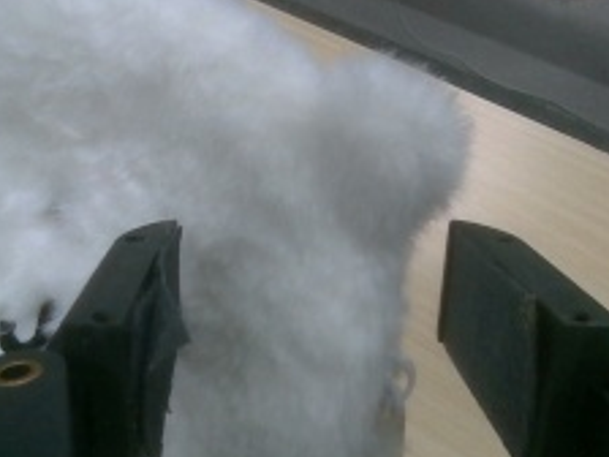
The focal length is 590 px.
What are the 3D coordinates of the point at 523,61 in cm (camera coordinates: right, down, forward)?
(59.8, -46.0, 166.9)

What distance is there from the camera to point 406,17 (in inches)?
68.09

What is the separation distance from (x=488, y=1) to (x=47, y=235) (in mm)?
1967

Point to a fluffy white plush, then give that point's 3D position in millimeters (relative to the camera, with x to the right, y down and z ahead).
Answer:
(172,213), at (-25, -3, 110)

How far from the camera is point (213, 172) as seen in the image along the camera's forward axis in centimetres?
10.4

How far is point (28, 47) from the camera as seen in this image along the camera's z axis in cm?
11.9

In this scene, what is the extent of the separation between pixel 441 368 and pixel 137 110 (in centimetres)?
18.6

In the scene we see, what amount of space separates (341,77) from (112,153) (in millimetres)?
50

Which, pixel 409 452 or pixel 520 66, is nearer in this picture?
pixel 409 452

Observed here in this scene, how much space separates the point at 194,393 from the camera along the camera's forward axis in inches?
3.83

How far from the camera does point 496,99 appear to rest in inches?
60.53

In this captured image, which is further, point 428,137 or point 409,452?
point 409,452

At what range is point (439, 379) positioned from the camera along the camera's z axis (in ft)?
0.819

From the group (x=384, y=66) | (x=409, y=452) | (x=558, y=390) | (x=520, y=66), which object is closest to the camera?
(x=558, y=390)

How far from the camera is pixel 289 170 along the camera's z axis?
9.5cm

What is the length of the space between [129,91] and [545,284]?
80 millimetres

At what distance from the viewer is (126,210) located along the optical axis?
0.380 feet

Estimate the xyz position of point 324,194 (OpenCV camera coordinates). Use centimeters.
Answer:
(0.3, -0.5, 9.2)
